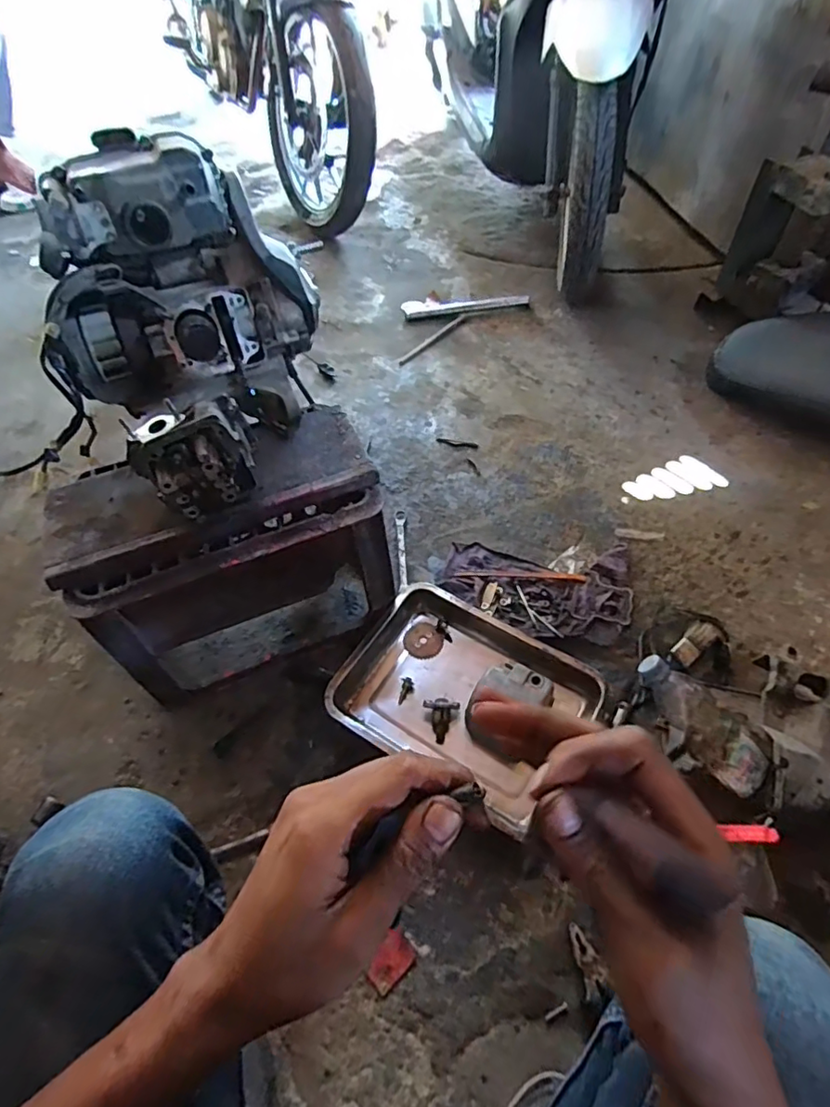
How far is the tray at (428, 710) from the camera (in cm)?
82.5
